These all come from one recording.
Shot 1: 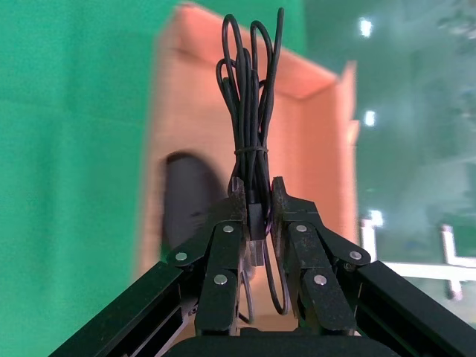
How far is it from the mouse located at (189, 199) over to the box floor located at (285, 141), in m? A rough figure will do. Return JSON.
{"estimate_m": 0.14}
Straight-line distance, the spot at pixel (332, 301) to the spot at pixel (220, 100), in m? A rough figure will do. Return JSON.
{"estimate_m": 0.25}
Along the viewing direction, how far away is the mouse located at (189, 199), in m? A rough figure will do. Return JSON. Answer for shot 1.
{"estimate_m": 0.25}
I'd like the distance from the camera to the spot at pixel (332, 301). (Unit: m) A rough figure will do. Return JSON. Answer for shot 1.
{"estimate_m": 0.08}
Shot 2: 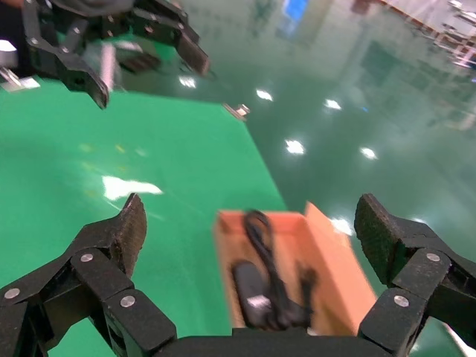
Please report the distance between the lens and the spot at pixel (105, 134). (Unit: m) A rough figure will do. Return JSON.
{"estimate_m": 0.69}
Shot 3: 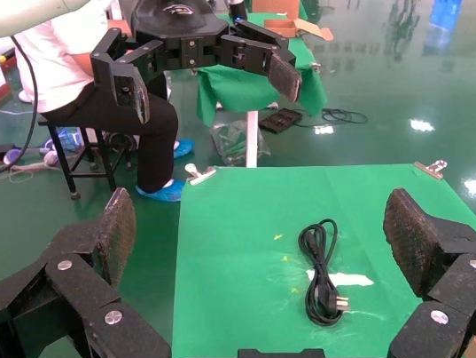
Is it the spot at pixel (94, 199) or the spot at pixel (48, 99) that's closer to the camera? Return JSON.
{"estimate": "spot at pixel (48, 99)"}
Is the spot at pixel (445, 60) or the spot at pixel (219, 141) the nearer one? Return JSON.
{"estimate": "spot at pixel (219, 141)"}
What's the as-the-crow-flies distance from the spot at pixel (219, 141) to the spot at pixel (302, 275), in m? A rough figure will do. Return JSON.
{"estimate_m": 1.76}
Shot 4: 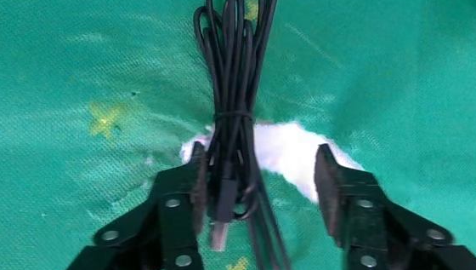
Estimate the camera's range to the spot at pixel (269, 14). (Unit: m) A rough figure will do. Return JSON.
{"estimate_m": 0.18}
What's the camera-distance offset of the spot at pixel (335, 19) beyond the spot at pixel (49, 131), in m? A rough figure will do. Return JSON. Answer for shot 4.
{"estimate_m": 0.04}
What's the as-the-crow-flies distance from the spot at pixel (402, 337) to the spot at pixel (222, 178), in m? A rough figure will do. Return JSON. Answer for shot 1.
{"estimate_m": 0.21}
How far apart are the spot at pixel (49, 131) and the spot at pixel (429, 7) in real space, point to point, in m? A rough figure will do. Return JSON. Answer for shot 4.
{"estimate_m": 0.21}
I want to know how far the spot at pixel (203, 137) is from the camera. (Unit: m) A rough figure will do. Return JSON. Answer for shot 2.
{"estimate_m": 0.80}
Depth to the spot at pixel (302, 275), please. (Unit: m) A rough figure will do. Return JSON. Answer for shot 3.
{"estimate_m": 0.65}
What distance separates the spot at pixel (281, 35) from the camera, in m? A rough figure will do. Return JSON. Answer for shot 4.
{"estimate_m": 0.19}
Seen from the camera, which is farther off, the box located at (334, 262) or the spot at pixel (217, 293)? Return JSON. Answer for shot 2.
{"estimate": "box located at (334, 262)"}
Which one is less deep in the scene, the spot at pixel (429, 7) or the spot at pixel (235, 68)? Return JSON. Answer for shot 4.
{"estimate": "spot at pixel (235, 68)"}
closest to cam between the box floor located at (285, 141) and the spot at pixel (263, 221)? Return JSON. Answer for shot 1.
{"estimate": "spot at pixel (263, 221)"}
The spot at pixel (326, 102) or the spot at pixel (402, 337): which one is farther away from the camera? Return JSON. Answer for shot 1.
{"estimate": "spot at pixel (326, 102)"}
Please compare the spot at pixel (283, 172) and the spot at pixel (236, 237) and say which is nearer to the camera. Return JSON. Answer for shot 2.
{"estimate": "spot at pixel (236, 237)"}
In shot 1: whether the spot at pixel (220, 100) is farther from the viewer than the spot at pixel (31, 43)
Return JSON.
{"estimate": true}
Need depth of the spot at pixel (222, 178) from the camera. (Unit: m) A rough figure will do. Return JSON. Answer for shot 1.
{"estimate_m": 0.29}
